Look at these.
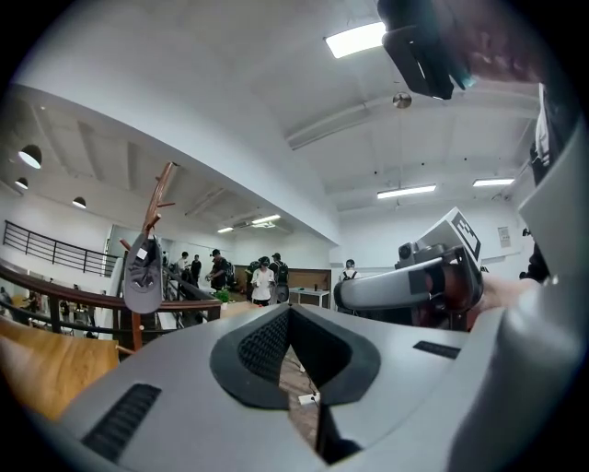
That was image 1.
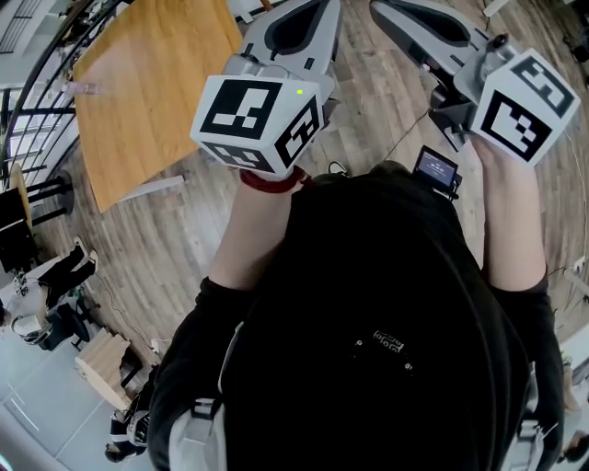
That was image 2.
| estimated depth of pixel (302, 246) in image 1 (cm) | 480 |
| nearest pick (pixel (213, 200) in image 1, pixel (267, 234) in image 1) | pixel (213, 200) in image 1 |
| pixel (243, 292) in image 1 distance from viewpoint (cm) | 548 |
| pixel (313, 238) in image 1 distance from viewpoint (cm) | 466 |
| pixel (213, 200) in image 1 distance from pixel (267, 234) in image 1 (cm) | 244 |
